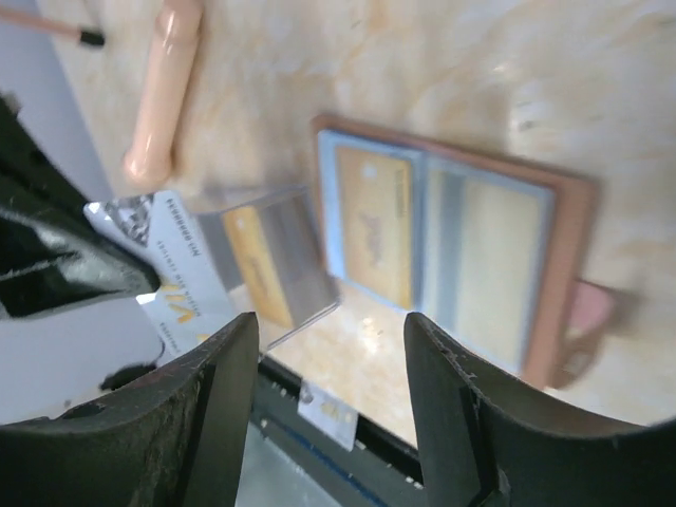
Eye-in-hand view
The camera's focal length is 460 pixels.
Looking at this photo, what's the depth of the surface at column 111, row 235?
7.5 in
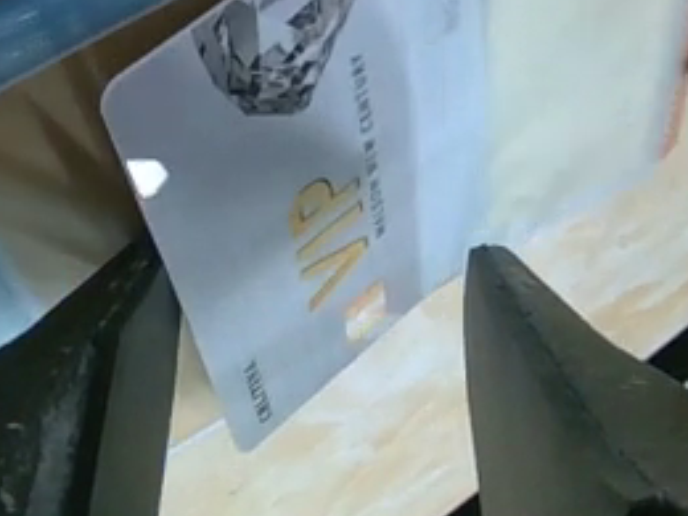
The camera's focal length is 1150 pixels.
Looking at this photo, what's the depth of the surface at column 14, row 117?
4.8 in
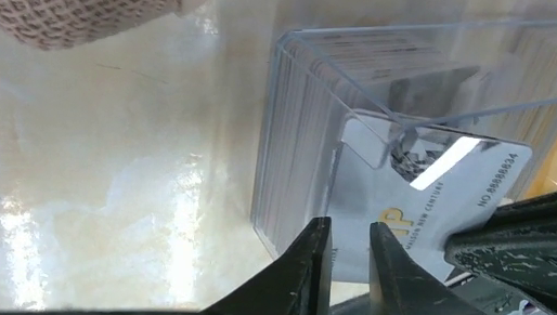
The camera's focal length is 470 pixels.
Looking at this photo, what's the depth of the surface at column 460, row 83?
5.8 in
